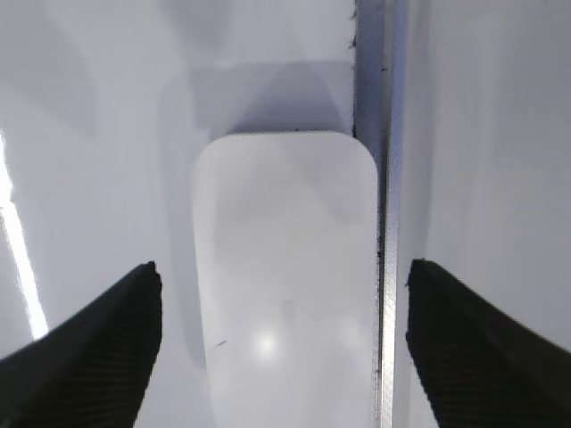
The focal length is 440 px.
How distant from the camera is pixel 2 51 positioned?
16.2cm

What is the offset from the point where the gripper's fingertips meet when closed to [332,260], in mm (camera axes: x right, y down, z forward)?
(17, -3, 36)

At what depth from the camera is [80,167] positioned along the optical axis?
0.578 ft

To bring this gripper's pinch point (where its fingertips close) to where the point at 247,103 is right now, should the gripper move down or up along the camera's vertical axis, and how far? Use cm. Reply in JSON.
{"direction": "up", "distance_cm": 6.1}

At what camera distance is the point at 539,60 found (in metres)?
0.165

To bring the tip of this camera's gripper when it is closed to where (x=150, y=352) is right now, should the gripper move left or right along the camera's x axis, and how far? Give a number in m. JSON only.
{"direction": "left", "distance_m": 0.033}

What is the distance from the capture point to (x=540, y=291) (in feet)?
0.651

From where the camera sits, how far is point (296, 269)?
0.516 feet

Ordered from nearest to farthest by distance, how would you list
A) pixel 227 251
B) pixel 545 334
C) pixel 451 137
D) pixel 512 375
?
pixel 512 375
pixel 227 251
pixel 451 137
pixel 545 334

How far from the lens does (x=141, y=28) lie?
0.159 metres

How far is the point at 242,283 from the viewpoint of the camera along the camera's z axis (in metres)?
0.159

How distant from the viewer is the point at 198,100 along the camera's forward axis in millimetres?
168

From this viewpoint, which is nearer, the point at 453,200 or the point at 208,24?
the point at 208,24

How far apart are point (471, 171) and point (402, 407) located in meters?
0.123

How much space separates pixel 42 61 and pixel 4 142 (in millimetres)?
37

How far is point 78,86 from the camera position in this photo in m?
0.166

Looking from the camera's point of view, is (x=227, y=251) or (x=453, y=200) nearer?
(x=227, y=251)

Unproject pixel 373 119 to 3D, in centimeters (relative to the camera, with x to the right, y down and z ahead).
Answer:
(3.3, -3.0, 16.8)

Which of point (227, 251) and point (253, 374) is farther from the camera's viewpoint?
point (253, 374)

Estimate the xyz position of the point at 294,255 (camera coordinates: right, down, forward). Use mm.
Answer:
(3, 21, 155)

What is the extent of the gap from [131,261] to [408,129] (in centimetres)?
12.8

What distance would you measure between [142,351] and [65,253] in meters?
0.105

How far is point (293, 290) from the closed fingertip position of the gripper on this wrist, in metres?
0.040

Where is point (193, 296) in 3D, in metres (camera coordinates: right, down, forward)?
(-0.042, 0.044, 0.196)

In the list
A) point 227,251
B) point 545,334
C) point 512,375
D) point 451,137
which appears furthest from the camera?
point 545,334

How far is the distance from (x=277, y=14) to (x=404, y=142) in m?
0.069

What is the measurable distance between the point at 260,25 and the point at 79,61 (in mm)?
68
